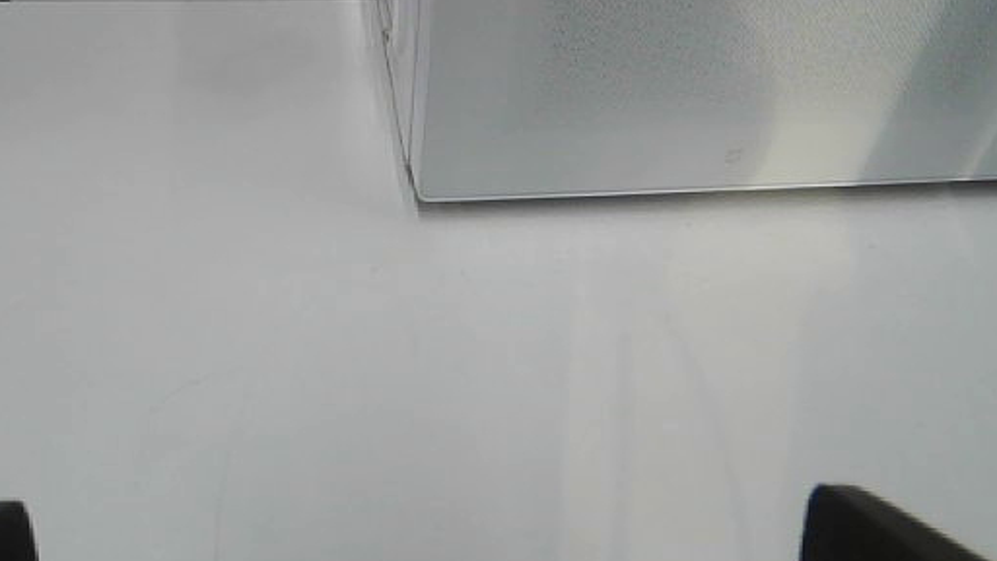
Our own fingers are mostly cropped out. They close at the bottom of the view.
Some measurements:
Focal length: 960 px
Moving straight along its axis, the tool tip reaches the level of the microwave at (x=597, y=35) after 373 millimetres.
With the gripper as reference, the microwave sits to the right.
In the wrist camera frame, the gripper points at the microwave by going up.
